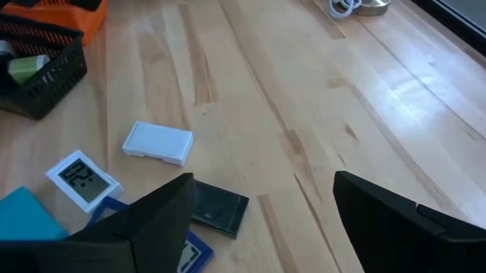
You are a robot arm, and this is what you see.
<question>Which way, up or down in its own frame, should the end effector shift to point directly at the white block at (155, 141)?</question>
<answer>down</answer>
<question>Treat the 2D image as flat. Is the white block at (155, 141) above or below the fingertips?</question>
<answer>above</answer>
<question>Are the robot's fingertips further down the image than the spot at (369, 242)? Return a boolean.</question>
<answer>false</answer>
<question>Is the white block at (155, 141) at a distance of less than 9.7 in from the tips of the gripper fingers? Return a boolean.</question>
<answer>true</answer>
